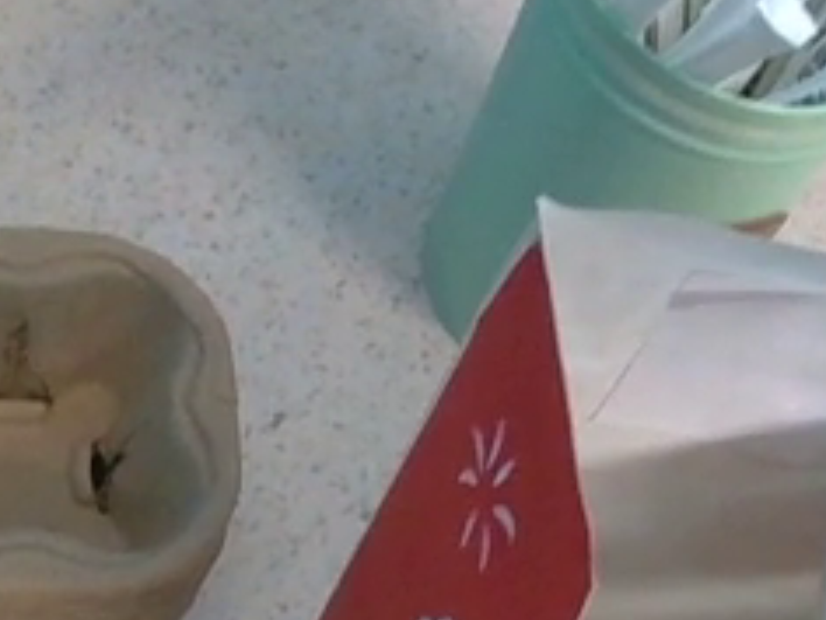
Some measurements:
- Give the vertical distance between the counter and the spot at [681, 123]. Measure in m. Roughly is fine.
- 0.14 m
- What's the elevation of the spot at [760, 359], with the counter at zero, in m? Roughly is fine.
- 0.24 m
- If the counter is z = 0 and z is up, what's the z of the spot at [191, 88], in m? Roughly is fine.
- 0.00 m
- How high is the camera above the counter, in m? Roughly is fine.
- 0.40 m
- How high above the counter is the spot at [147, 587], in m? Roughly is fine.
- 0.09 m
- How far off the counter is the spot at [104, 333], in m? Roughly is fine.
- 0.07 m
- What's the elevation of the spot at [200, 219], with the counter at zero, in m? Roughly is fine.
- 0.00 m
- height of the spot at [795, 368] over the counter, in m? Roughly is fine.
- 0.24 m
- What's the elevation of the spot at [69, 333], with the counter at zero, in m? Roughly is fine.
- 0.07 m
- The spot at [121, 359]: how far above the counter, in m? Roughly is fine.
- 0.07 m
